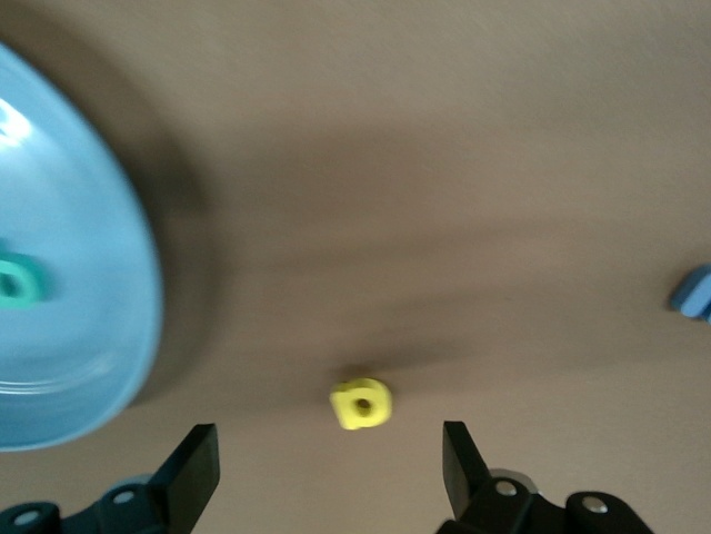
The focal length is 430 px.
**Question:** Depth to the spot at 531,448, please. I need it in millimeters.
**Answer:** about 220 millimeters

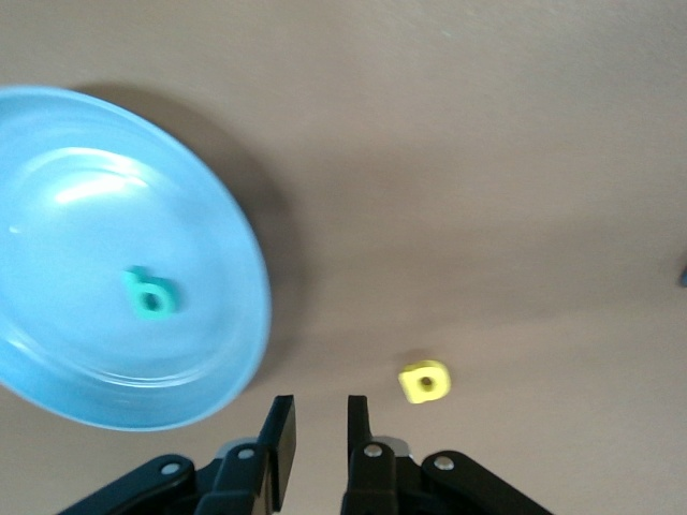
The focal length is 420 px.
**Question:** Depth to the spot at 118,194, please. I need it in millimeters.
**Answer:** about 220 millimeters

